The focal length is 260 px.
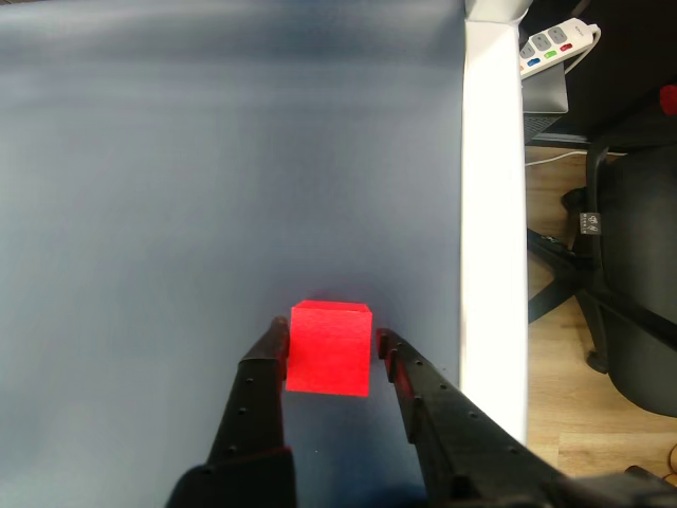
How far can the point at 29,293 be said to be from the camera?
17.3 cm

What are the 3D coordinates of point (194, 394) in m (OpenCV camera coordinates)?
(-0.087, 0.089, 0.165)

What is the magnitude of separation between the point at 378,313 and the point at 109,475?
0.200m

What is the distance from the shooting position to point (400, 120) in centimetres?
17.4

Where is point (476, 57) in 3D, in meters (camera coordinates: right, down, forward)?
(0.100, -0.134, 0.177)

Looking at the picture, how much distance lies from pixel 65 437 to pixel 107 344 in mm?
67

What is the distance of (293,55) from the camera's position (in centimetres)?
17.8

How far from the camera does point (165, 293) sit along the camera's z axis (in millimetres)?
170

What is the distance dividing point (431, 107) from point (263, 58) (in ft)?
0.391

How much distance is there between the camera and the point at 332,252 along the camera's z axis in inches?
6.68

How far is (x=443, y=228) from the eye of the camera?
0.169 m

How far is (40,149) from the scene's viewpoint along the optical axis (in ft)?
0.586

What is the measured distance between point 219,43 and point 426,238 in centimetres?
19.6

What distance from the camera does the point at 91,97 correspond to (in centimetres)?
18.0
